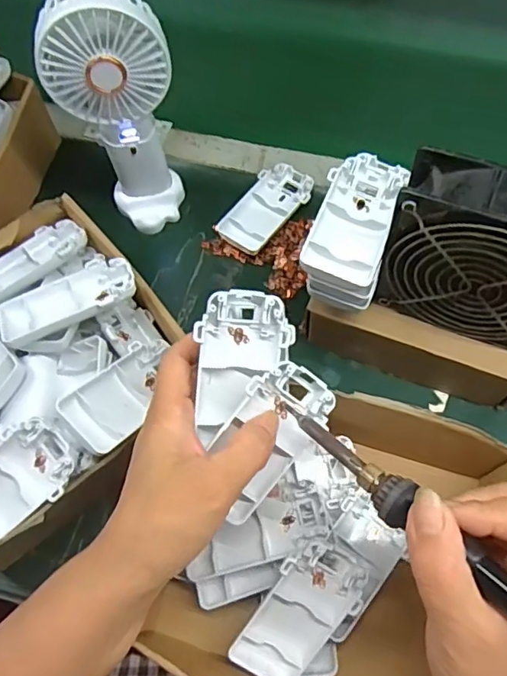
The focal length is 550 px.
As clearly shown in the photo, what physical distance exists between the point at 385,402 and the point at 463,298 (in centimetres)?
8.4

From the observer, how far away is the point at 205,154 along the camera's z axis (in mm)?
537

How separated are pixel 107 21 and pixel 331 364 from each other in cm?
28.5

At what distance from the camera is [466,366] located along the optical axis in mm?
392

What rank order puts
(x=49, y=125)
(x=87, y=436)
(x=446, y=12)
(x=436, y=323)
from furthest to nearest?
(x=446, y=12) → (x=49, y=125) → (x=436, y=323) → (x=87, y=436)

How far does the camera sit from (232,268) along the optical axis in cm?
48.6

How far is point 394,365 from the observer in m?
0.423

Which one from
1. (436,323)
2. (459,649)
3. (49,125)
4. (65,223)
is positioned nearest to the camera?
(459,649)

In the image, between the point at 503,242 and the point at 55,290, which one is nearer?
the point at 503,242

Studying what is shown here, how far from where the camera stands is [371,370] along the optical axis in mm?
435

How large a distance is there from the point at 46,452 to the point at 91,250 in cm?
17.8

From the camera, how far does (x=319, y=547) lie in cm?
30.8

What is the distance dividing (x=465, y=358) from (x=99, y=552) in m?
0.275

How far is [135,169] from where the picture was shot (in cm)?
47.1

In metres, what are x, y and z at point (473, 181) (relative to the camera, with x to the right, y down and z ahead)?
(0.124, -0.088, 0.308)

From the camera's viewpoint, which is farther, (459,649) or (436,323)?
(436,323)

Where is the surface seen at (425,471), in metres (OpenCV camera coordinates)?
(0.120, 0.093, 0.373)

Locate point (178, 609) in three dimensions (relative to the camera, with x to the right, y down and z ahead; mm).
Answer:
(-50, 181, 359)

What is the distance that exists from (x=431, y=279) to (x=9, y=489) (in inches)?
11.85

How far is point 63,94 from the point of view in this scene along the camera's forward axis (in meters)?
0.394

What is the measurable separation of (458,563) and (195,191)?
0.406 m

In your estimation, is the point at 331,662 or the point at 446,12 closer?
the point at 331,662

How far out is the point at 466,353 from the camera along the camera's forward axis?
1.283ft
